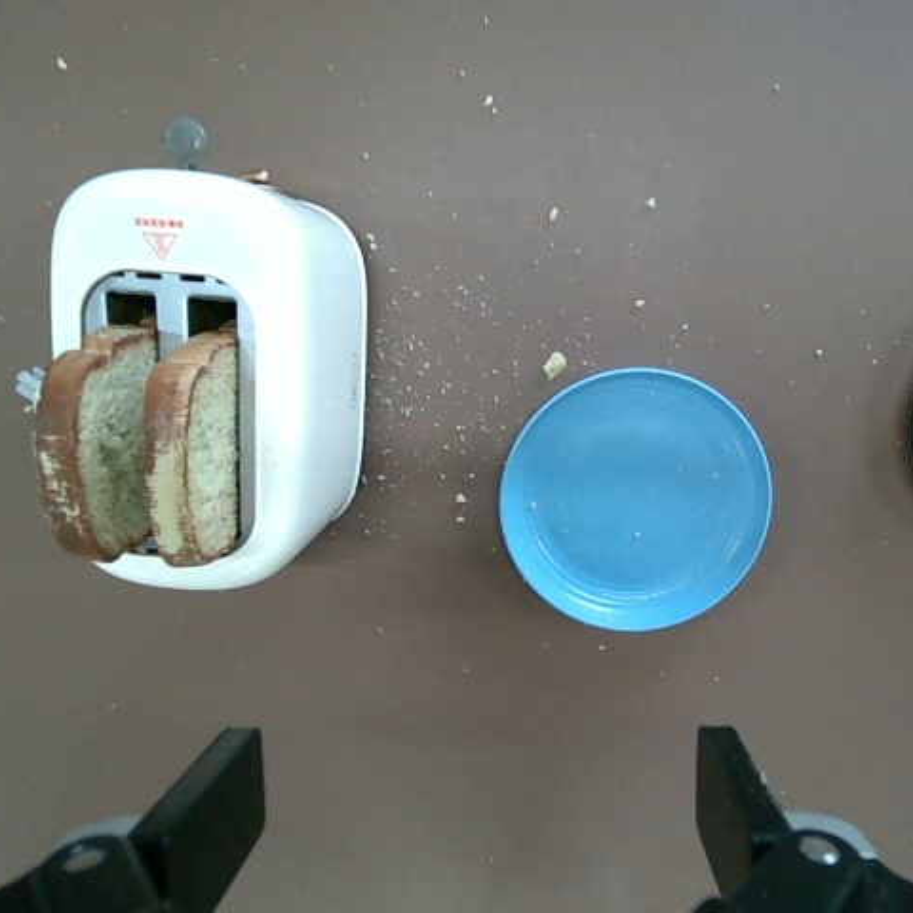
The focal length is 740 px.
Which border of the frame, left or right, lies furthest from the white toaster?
right

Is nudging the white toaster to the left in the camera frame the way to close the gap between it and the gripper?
no

